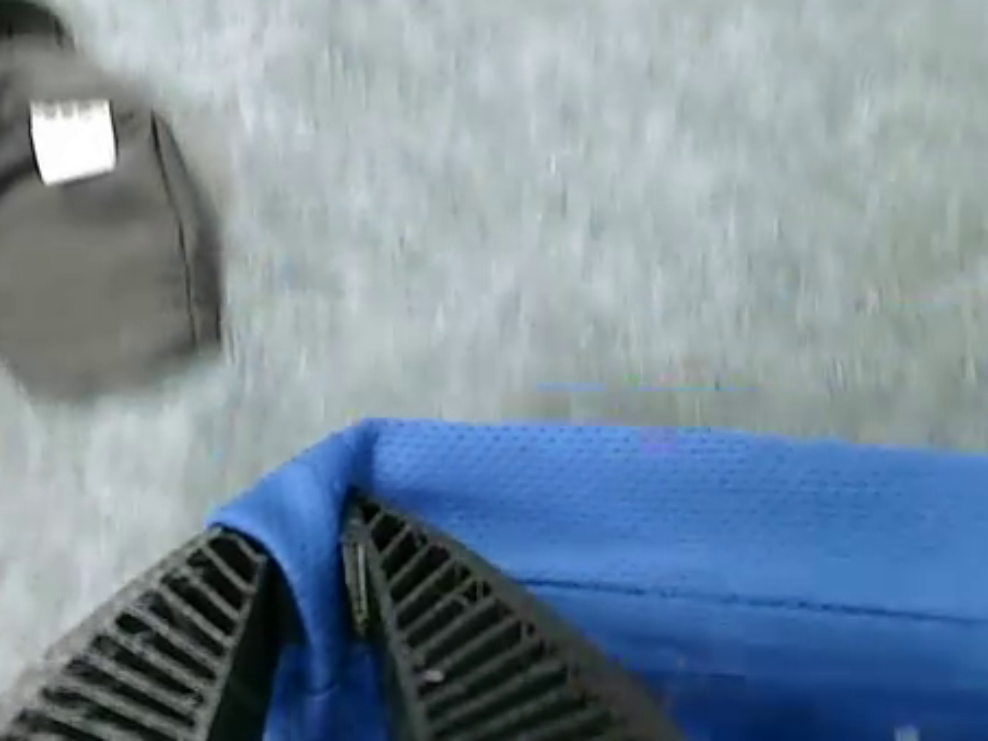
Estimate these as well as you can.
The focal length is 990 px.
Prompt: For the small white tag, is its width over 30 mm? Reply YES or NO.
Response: NO

